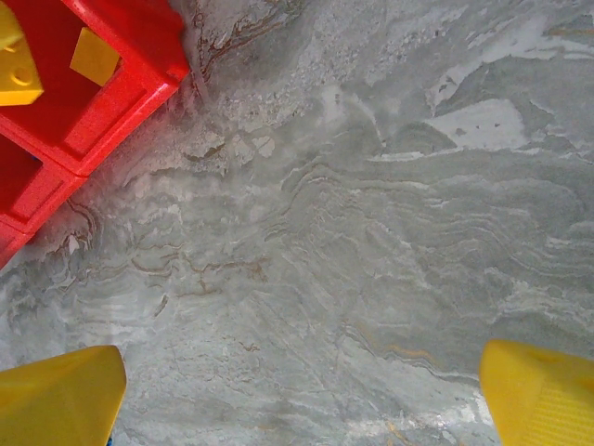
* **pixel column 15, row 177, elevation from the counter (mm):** 38
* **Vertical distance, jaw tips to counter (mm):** 82
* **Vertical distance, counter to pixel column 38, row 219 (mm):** 31
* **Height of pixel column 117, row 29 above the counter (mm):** 58
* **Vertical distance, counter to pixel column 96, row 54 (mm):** 27
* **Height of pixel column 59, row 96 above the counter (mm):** 42
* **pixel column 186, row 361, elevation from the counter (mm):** 0
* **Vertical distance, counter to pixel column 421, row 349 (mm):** 0
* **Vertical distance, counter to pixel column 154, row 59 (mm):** 38
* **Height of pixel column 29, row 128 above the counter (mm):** 65
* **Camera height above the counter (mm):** 157
